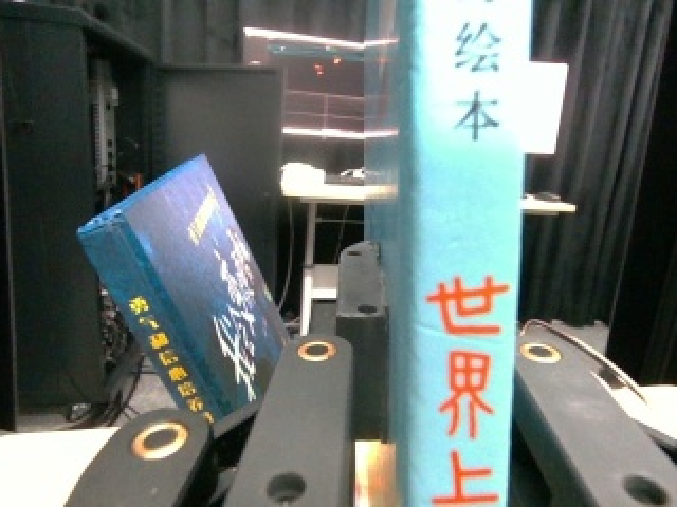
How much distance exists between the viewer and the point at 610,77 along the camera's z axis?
2.200m

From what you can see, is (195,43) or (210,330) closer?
(210,330)

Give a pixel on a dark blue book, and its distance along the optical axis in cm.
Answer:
(189, 286), 13.5 cm

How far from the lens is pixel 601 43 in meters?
2.146

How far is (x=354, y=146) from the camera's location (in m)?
1.834

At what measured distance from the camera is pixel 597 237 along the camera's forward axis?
239.1cm

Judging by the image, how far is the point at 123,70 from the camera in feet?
5.576

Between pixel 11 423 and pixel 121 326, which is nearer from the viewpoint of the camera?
pixel 11 423

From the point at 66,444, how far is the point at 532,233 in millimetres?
2280

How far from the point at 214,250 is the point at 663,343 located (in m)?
1.587

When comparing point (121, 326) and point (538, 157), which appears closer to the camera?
point (121, 326)

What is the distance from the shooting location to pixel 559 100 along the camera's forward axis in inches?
70.43

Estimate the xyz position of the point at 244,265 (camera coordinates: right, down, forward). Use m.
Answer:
(-0.051, 0.006, 0.252)

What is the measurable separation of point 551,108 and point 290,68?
40.50 inches

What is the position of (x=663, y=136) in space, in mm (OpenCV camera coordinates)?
(906, -328, 1237)

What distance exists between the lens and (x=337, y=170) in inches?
72.79

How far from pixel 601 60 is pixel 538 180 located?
65.0 centimetres

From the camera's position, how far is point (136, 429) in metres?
0.062
